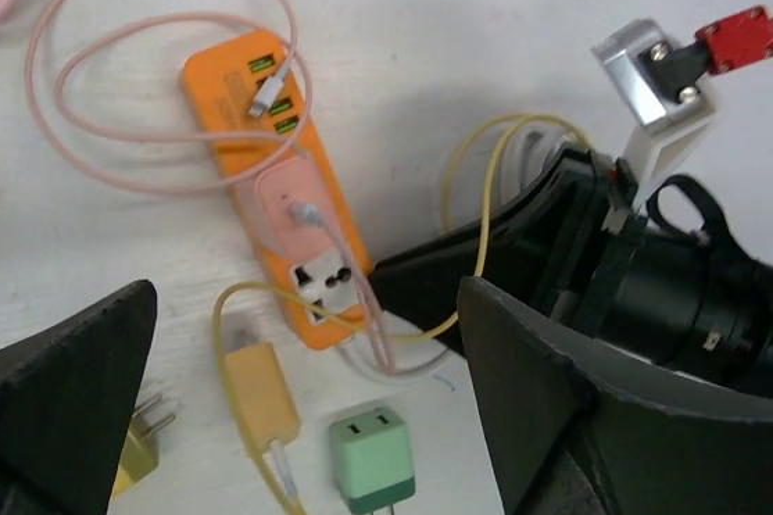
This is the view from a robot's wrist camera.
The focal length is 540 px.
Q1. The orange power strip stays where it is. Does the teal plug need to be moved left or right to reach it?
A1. left

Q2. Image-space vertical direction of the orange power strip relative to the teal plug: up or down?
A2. up

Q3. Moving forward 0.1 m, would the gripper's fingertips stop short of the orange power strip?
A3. yes

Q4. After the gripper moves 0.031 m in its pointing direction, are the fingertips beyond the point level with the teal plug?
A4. yes

